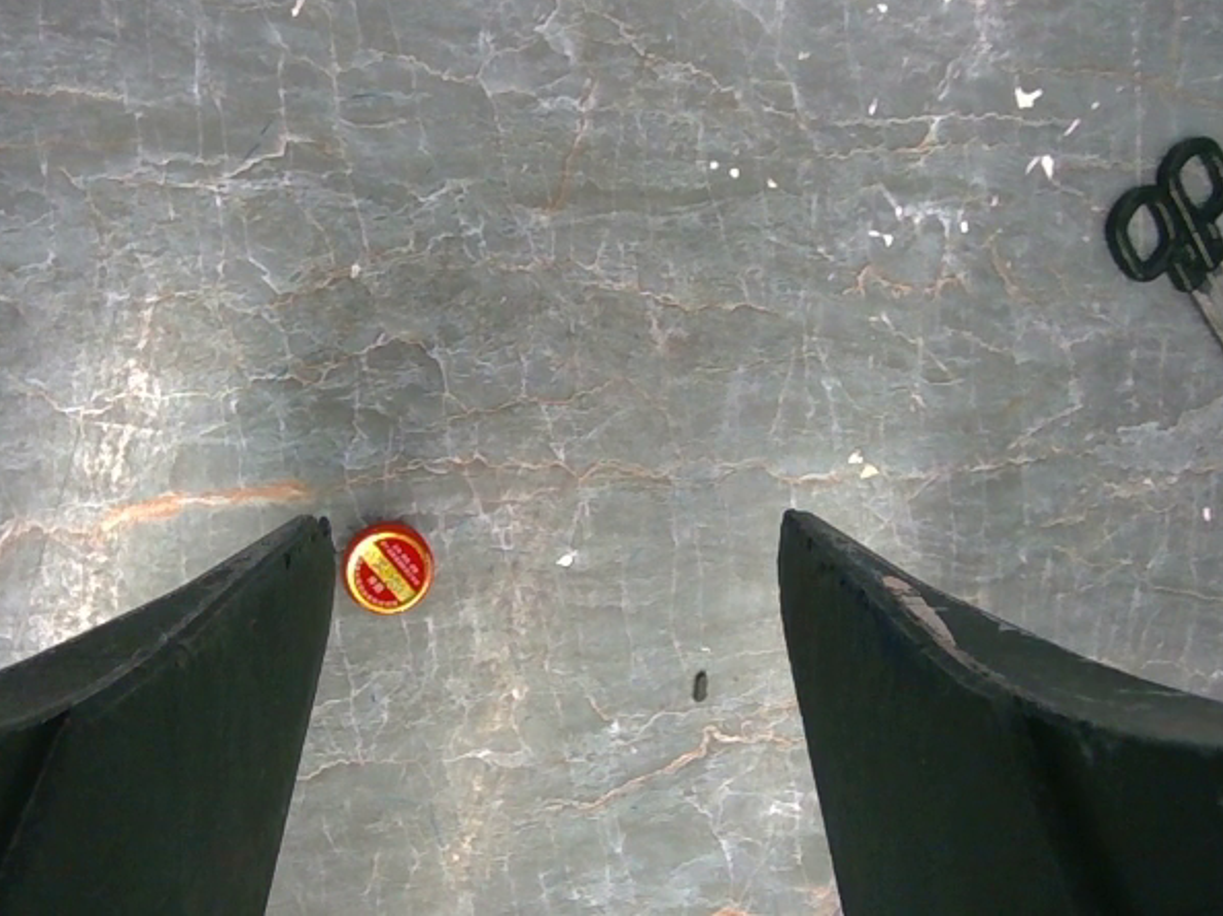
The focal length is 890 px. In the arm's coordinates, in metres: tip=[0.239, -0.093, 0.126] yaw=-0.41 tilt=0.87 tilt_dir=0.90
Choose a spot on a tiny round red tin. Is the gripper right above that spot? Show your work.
Tiny round red tin: pixel (388, 560)
Going straight down, the gripper lands at: (438, 468)
Offset right in the picture ≈ -0.016 m
Offset up in the picture ≈ -0.024 m
Picture right, in the arm's axes = (cos(yaw), sin(yaw)) = (cos(-0.41), sin(-0.41)) = (0.917, -0.399)
Picture up, in the arm's axes = (-sin(yaw), cos(yaw)) = (0.399, 0.917)
Move = offset right × picture right + offset up × picture up = -0.016 × (0.917, -0.399) + (-0.024) × (0.399, 0.917) = (-0.024, -0.016) m
Target = tip + move = (0.239, -0.093) + (-0.024, -0.016) = (0.215, -0.109) m
Length of the move = √((-0.024)² + (-0.016)²) = 0.029 m
Lined up (within 0.02 m)? 0.029 ≥ 0.02, so no
